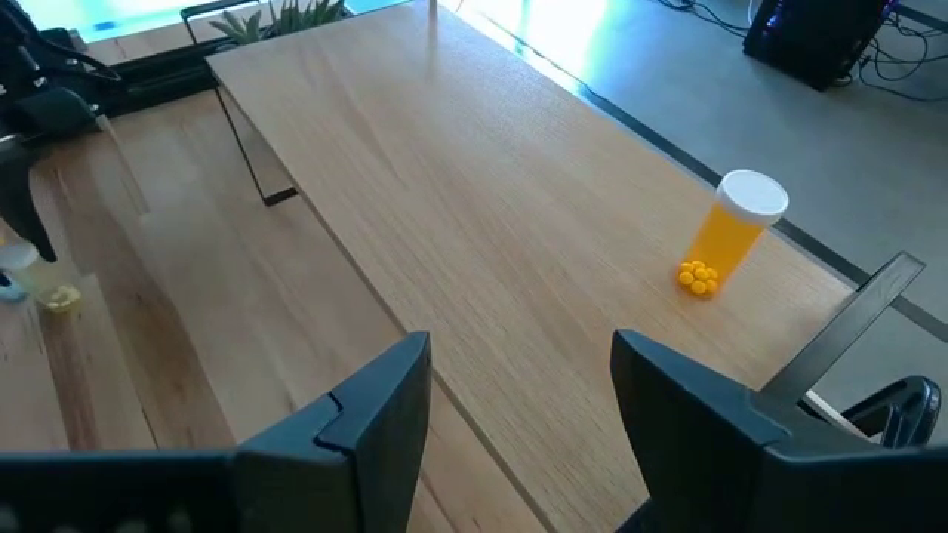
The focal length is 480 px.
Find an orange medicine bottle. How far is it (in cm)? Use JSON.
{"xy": [751, 200], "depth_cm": 19.0}
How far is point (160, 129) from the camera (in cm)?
51.9
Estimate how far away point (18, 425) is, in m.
0.321
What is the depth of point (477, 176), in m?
0.280
